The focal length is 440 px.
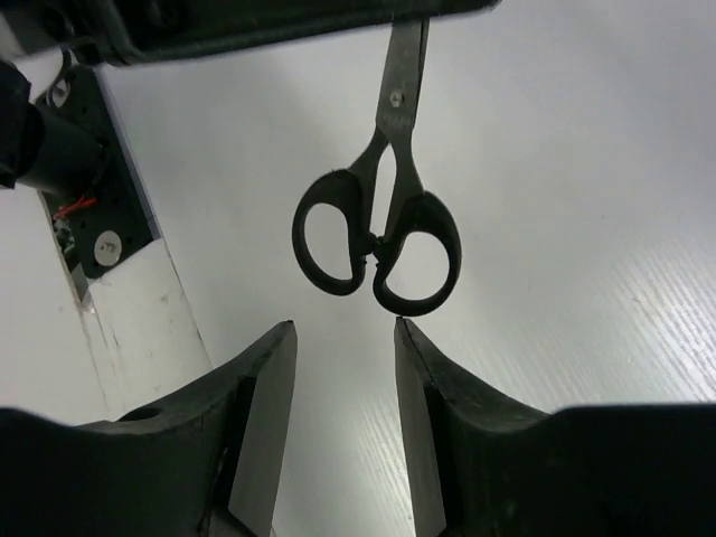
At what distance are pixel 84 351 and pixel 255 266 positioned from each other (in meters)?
0.19

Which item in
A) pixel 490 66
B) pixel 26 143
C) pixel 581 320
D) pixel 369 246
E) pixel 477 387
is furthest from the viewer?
pixel 26 143

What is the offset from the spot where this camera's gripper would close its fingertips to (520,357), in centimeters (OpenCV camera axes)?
(9.9, 3.1, 10.9)

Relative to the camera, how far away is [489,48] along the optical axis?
0.28 meters

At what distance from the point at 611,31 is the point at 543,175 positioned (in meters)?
0.09

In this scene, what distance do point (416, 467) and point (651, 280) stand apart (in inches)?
8.34

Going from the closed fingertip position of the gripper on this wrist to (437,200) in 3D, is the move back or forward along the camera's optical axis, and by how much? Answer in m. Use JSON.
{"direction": "back", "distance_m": 0.022}

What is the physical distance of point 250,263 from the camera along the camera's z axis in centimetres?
32.8

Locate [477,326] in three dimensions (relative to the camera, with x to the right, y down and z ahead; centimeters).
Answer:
(7.1, 3.3, 26.8)

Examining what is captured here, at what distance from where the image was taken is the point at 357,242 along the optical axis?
0.462ft

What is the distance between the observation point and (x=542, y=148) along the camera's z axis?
26.7 cm

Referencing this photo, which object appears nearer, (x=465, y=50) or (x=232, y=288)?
(x=465, y=50)

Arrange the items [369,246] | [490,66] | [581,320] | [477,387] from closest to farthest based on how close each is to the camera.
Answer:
1. [477,387]
2. [369,246]
3. [581,320]
4. [490,66]

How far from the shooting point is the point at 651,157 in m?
0.25

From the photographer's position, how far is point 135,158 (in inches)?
14.95

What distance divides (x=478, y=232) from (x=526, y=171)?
0.05 metres

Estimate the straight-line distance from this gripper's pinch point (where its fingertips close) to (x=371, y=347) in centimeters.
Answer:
14.4

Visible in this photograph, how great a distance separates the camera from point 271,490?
0.11 metres

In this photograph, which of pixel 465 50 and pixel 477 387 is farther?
pixel 465 50

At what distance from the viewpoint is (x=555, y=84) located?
0.27 m

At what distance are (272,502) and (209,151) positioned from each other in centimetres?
30.6

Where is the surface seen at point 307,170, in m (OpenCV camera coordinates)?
(-0.038, -0.073, 0.320)

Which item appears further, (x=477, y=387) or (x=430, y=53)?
(x=430, y=53)

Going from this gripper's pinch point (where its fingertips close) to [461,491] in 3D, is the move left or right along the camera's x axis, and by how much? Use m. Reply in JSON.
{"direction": "right", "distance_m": 0.018}

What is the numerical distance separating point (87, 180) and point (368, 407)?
30.0 cm

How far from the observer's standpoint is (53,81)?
1.375ft

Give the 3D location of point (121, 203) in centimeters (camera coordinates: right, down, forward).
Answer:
(-20.1, -5.8, 36.9)
